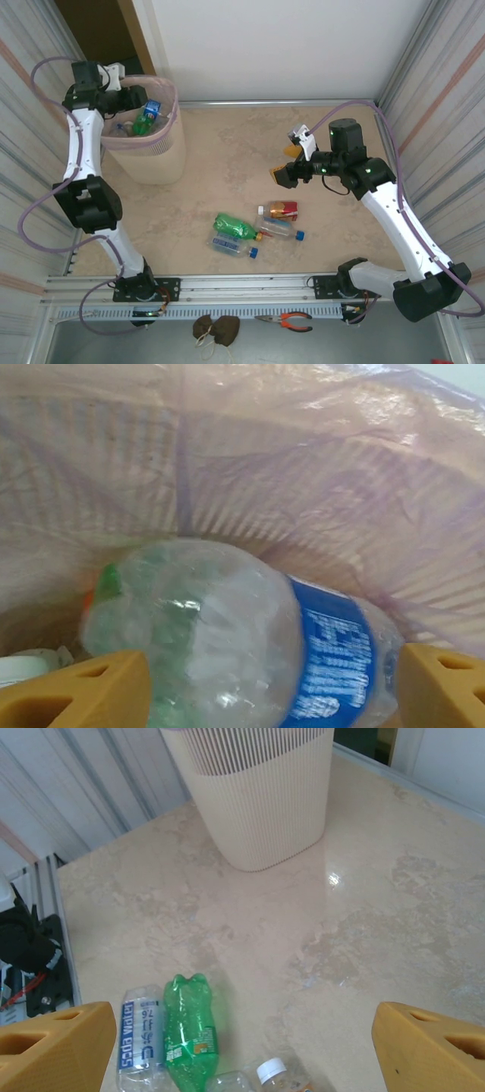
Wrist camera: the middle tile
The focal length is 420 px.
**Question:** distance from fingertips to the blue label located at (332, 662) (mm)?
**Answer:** about 50 mm

